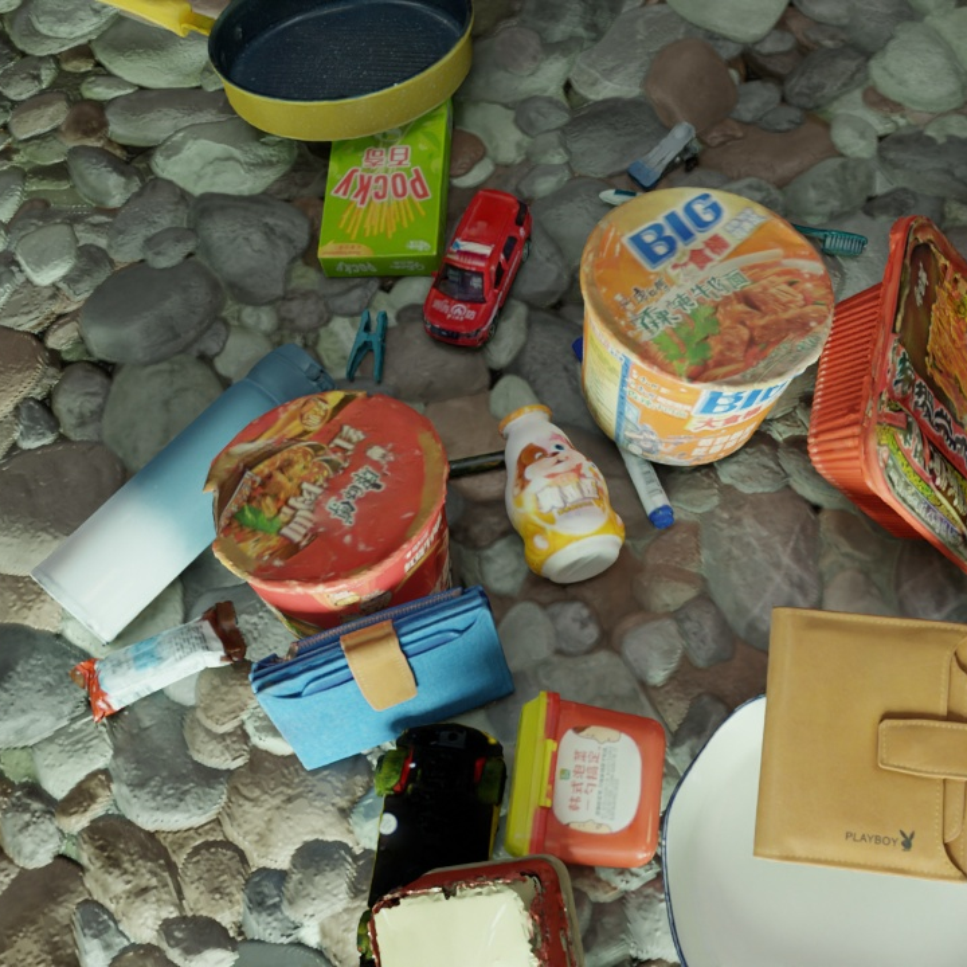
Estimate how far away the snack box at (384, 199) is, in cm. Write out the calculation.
Opposite edges: (429, 112), (429, 275)
True size across the line of sight ≈ 11.9 cm
Size in pixels = 275 - 112 = 163 px
Focal length ≈ 1230 px
Depth = focal length × true size / size in pixels = 1230 × 11.9 / 163 = 89.8 cm
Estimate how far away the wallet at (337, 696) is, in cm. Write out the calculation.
Opposite edges: (269, 719), (499, 635)
True size across the line of sight ≈ 13.6 cm
Size in pixels = √((499 - 269)² + (719 - 635)²) = 245 px
Depth = focal length × true size / size in pixels = 1230 × 13.6 / 245 = 68.3 cm
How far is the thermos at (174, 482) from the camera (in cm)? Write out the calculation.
Opposite edges: (66, 612), (320, 365)
True size across the line of sight ≈ 22.3 cm
Size in pixels = √((320 - 66)² + (612 - 365)²) = 354 px
Depth = focal length × true size / size in pixels = 1230 × 22.3 / 354 = 77.5 cm
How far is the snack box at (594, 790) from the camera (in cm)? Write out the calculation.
Opposite edges: (597, 706), (575, 865)
True size across the line of sight ≈ 8.7 cm
Size in pixels = √((597 - 575)² + (865 - 706)²) = 161 px
Depth = focal length × true size / size in pixels = 1230 × 8.7 / 161 = 66.5 cm
